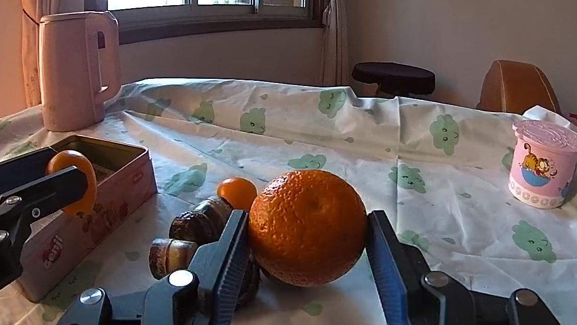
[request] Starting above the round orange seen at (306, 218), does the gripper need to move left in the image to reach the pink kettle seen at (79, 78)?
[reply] yes
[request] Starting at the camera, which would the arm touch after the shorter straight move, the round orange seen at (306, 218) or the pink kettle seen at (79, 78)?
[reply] the round orange
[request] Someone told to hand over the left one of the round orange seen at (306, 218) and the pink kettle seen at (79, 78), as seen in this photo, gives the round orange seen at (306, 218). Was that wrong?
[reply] yes
